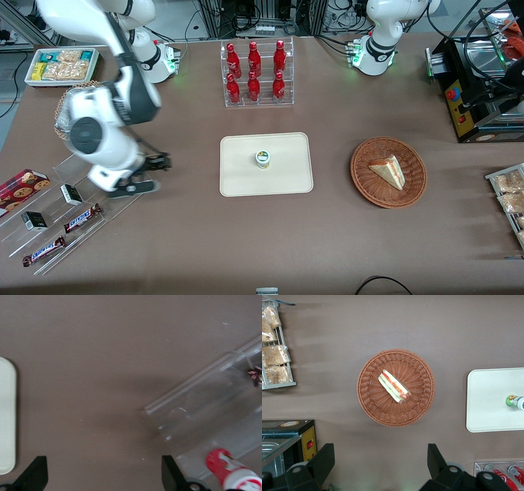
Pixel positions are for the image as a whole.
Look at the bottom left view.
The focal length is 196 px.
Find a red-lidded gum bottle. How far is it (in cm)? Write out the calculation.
Pixel: (235, 474)
Edge pixels: (223, 490), (243, 465)
Size in pixels = √((243 − 223)² + (490 − 465)²) = 32 px
True size ≈ 5.2 cm
Distance = focal length × true size ÷ size in pixels = 196 × 5.2 ÷ 32 = 31.9 cm
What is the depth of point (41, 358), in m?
0.393
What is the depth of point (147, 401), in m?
0.428
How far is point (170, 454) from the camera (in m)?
0.462
